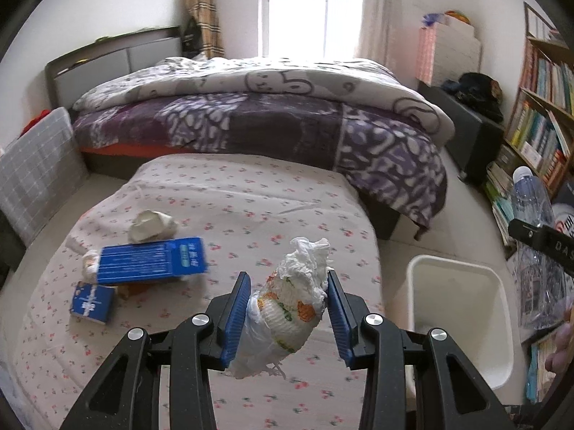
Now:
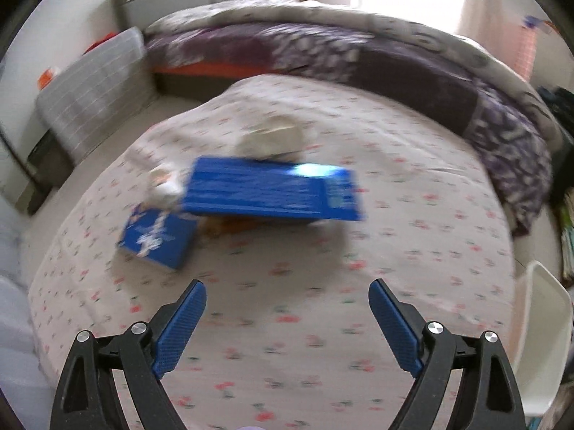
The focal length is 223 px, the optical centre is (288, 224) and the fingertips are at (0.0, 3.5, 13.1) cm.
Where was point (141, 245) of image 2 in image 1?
[84, 309]
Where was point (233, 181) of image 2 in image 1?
[123, 261]
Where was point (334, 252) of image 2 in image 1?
[196, 296]
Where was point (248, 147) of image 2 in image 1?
[129, 237]
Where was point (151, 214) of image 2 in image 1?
[87, 288]
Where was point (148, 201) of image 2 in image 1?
[83, 279]
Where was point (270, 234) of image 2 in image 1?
[157, 291]
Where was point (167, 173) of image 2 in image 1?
[93, 257]
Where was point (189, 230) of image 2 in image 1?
[110, 295]
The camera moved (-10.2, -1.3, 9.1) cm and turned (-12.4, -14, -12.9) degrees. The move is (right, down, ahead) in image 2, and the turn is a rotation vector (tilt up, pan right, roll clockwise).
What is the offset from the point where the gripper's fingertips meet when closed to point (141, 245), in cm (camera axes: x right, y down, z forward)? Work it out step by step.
In image 1: (84, 309)
Lens distortion: too large to triangulate
Estimated depth ~ 18.5 cm
Right of the camera ~ -14.6 cm
Down from the camera ~ 2.1 cm
Offset = (right, down, depth) - fingertips = (-14.6, 2.1, 18.5) - (0.0, 3.5, 13.1) = (-14.6, -1.4, 5.4) cm
If I closed now, would that point be between the fingertips? no
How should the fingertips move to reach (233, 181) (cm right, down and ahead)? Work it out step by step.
In image 1: (123, 261)
Lens distortion: too large to triangulate
Estimated depth ~ 16.5 cm
Right of the camera ~ -4.2 cm
Down from the camera ~ -3.3 cm
Offset = (right, down, depth) - fingertips = (-4.2, -3.3, 16.5) - (0.0, 3.5, 13.1) = (-4.2, -6.8, 3.4) cm
If I closed now, would that point be between the fingertips? no
